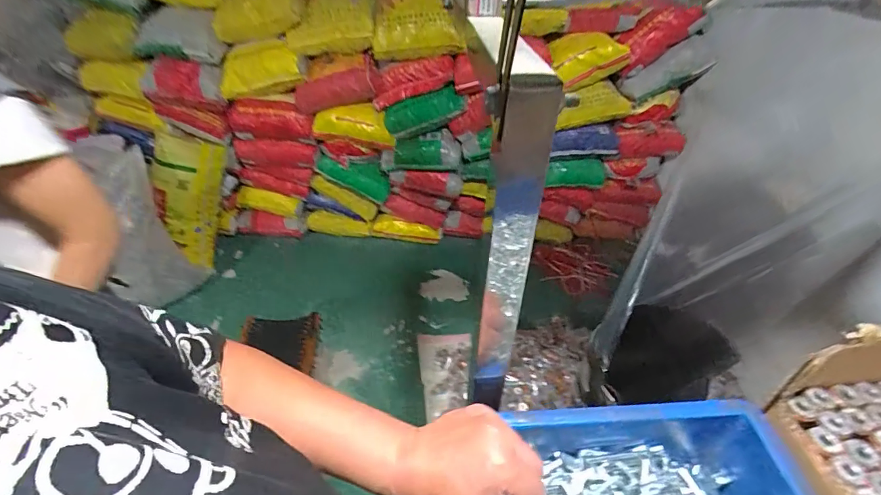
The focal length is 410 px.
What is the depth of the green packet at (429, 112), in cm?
178.0
